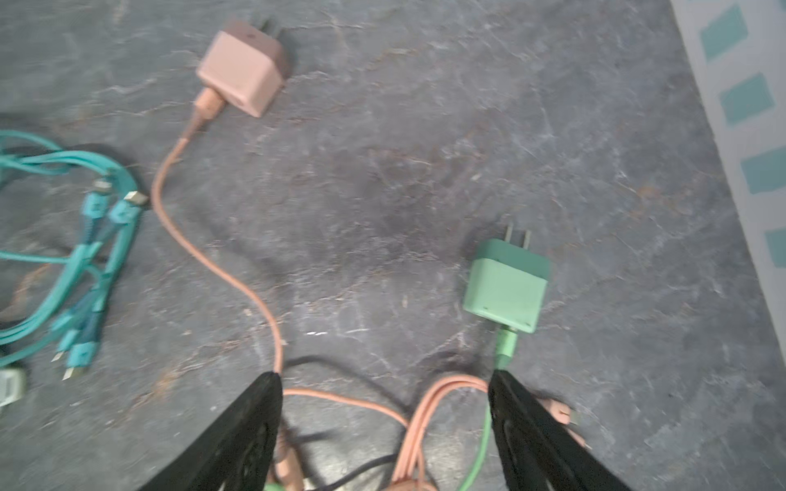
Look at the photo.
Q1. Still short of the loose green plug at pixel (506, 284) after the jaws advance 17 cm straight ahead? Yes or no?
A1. No.

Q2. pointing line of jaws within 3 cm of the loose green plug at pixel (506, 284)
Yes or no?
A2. No.

